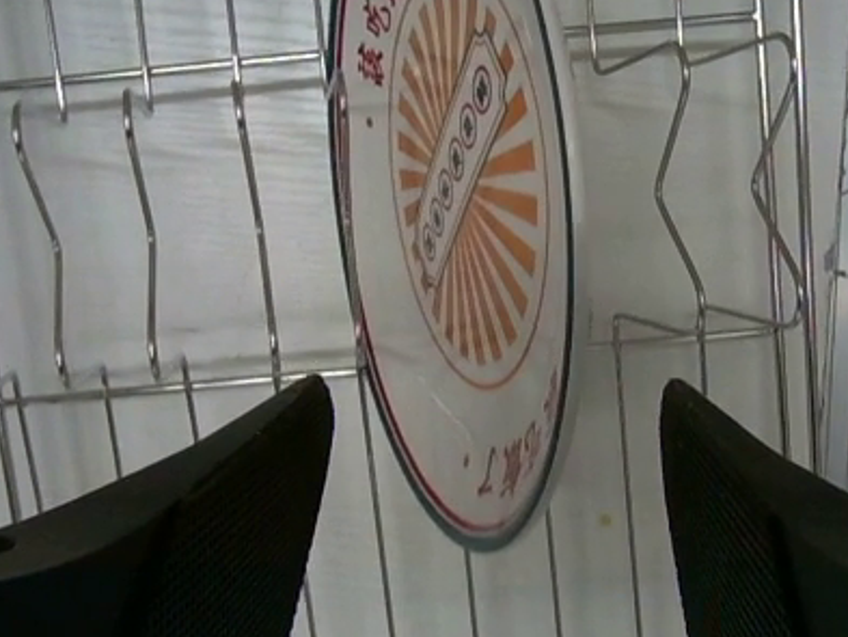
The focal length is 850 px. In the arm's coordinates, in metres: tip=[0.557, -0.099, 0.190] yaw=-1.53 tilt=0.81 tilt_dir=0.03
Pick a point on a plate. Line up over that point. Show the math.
Plate: at (452, 102)
Spot straight below the gripper: (502, 358)
Gap right in the picture: about -0.013 m
Gap up in the picture: about 0.063 m
Picture right, in the arm's axes = (cos(yaw), sin(yaw)) = (cos(-1.53), sin(-1.53)) = (0.041, -0.999)
Picture up, in the arm's axes = (-sin(yaw), cos(yaw)) = (0.999, 0.041)
Move = gap right * picture right + gap up * picture up = -0.013 * (0.041, -0.999) + 0.063 * (0.999, 0.041) = (0.062, 0.016) m
Target = tip + move = (0.557, -0.099) + (0.062, 0.016) = (0.619, -0.083) m
Distance to move = sqrt(0.062^2 + 0.016^2) = 0.064 m
Already lined up (within 0.02 m)? 0.064 >= 0.02, so no
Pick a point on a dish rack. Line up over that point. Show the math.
Dish rack: at (111, 156)
Spot straight below the gripper: (502, 358)
Gap right in the picture: about -0.149 m
Gap up in the picture: about 0.058 m
Picture right, in the arm's axes = (cos(yaw), sin(yaw)) = (cos(-1.53), sin(-1.53)) = (0.041, -0.999)
Picture up, in the arm's axes = (-sin(yaw), cos(yaw)) = (0.999, 0.041)
Move = gap right * picture right + gap up * picture up = -0.149 * (0.041, -0.999) + 0.058 * (0.999, 0.041) = (0.052, 0.151) m
Target = tip + move = (0.557, -0.099) + (0.052, 0.151) = (0.609, 0.052) m
Distance to move = sqrt(0.052^2 + 0.151^2) = 0.160 m
Already lined up (within 0.02 m)? 0.160 >= 0.02, so no
